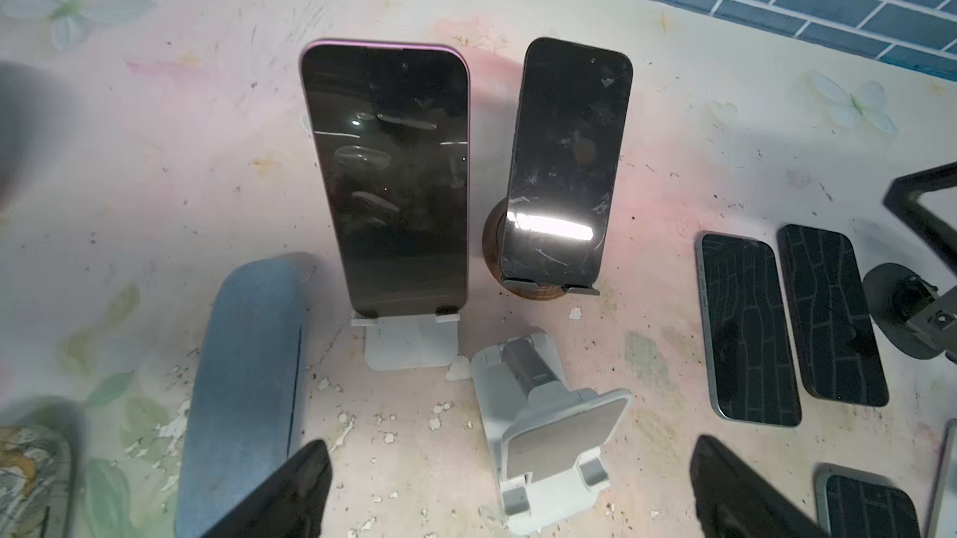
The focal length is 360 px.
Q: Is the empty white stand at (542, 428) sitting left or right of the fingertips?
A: right
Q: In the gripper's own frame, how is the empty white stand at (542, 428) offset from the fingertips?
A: Measured from the fingertips in the end effector's frame, the empty white stand at (542, 428) lies 1.7 centimetres to the right, 5.7 centimetres down and 5.1 centimetres forward.
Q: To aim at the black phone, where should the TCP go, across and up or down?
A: The move is 4.0 centimetres to the right and 2.3 centimetres up.
